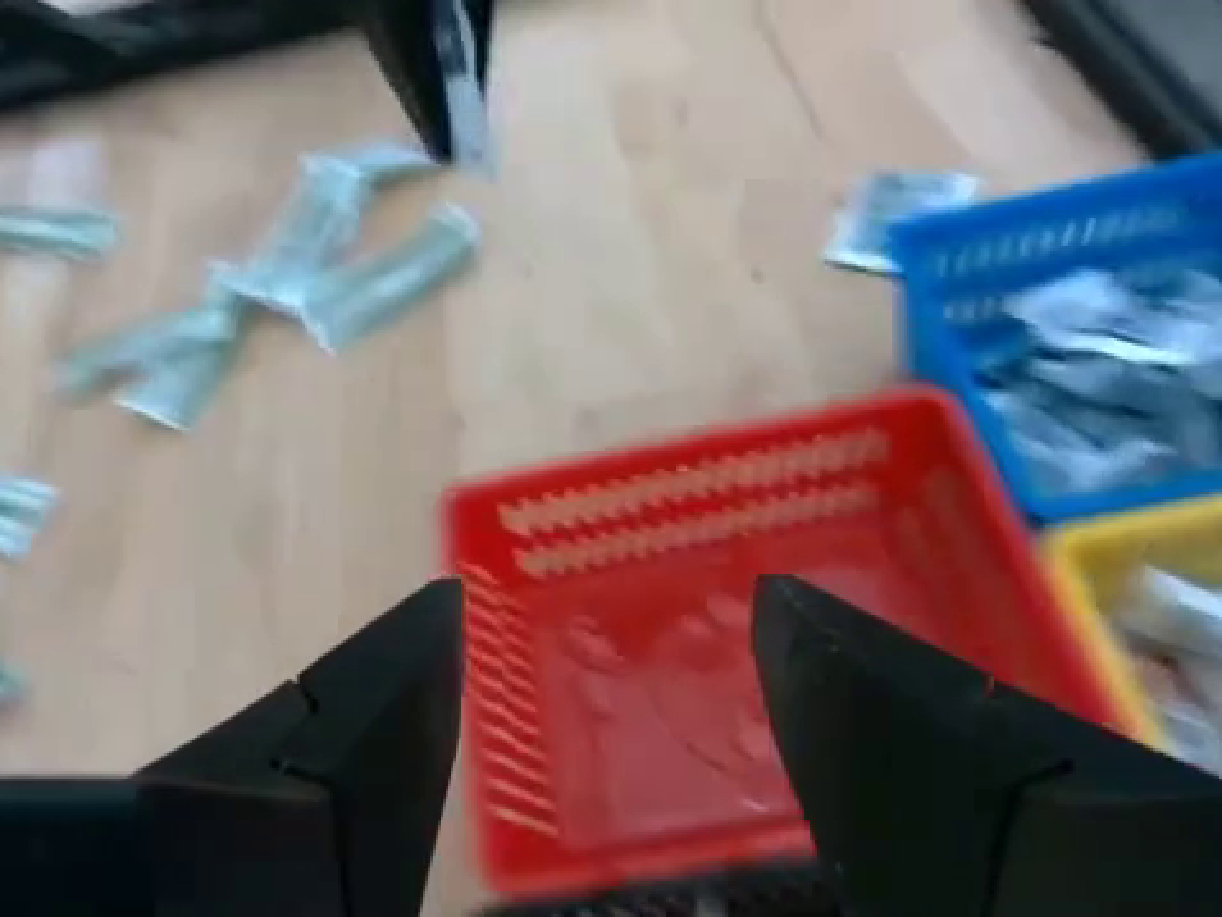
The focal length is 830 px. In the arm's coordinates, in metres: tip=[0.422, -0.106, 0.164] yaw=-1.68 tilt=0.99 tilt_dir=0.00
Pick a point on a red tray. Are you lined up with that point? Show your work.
Red tray: at (728, 644)
Spot straight below the gripper: (657, 848)
Error right in the picture ≈ 0.029 m
Error up in the picture ≈ 0.059 m
Picture right, in the arm's axes = (cos(yaw), sin(yaw)) = (cos(-1.68), sin(-1.68)) = (-0.109, -0.994)
Picture up, in the arm's axes = (-sin(yaw), cos(yaw)) = (0.994, -0.109)
Move = error right × picture right + error up × picture up = 0.029 × (-0.109, -0.994) + 0.059 × (0.994, -0.109) = (0.055, -0.035) m
New position = tip + move = (0.422, -0.106) + (0.055, -0.035) = (0.477, -0.141) m
Distance to move = √(0.055² + (-0.035)²) = 0.065 m
Lined up (within 0.02 m)? 0.065 ≥ 0.02, so no
